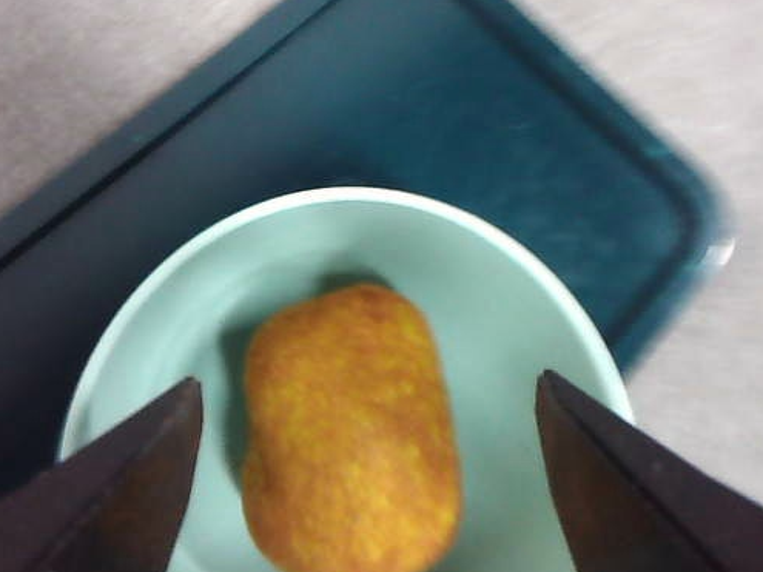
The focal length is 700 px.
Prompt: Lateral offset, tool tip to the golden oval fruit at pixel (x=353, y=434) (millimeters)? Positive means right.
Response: -5

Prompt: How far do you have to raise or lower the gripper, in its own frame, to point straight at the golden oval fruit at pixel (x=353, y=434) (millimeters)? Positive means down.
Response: 31

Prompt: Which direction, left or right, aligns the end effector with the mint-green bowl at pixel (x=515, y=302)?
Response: right

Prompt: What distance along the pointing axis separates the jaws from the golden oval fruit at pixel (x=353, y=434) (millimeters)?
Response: 29

